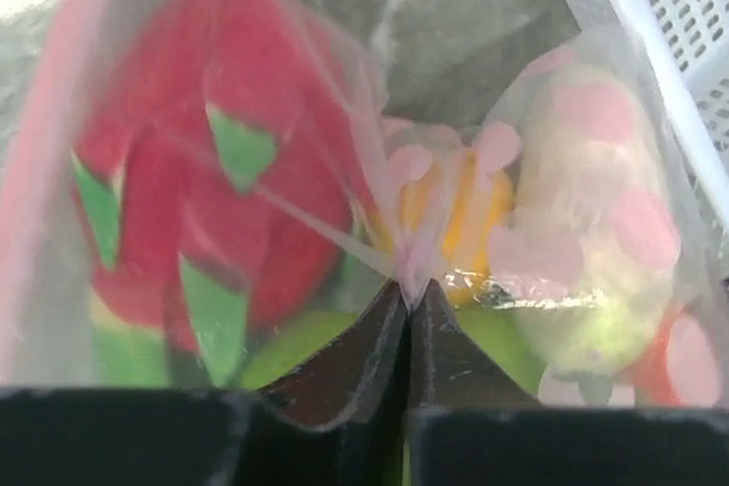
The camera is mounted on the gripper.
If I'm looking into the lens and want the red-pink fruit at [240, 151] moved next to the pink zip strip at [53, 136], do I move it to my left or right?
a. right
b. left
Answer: a
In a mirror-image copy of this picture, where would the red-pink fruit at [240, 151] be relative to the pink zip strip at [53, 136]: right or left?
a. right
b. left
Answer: b
